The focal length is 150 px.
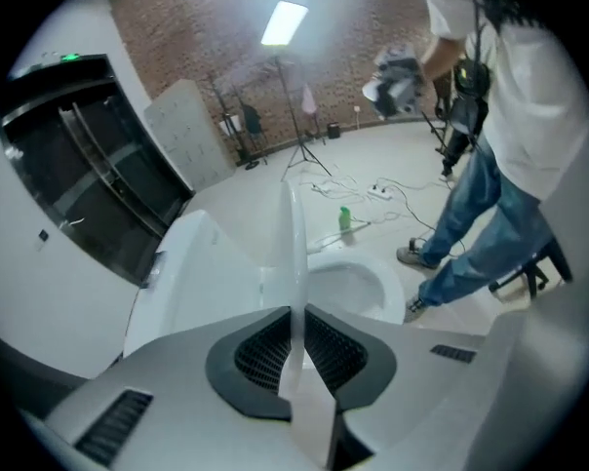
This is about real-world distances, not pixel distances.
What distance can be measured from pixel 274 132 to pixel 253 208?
5.543 feet

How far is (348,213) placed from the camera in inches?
34.70

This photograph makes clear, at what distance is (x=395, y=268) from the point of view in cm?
74.5

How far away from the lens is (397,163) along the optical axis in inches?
52.03

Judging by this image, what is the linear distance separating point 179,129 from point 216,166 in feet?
2.901

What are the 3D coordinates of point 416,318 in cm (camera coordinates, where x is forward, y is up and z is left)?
(55.4, -42.0, -61.1)

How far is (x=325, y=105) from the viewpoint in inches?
77.61

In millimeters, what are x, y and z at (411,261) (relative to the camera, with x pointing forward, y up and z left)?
(719, -157, -677)

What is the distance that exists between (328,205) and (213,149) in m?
2.157

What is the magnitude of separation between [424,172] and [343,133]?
1730 mm

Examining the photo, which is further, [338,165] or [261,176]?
[261,176]

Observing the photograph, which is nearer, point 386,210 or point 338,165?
point 386,210

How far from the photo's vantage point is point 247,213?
5.080 ft

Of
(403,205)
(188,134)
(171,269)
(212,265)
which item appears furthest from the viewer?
(188,134)

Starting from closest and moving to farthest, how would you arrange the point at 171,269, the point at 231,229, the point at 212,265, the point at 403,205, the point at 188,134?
the point at 171,269, the point at 212,265, the point at 403,205, the point at 231,229, the point at 188,134

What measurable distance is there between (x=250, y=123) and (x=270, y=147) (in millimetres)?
617

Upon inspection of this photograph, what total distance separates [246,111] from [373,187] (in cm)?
213.3

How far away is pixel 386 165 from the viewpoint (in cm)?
134.8

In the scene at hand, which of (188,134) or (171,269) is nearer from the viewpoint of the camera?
(171,269)

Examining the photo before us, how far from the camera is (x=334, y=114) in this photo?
6.841 feet

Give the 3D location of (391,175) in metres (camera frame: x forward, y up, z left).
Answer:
(1.228, 0.593, -0.953)

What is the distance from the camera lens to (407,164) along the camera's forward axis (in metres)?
1.267

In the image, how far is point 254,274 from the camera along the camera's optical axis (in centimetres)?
48.3
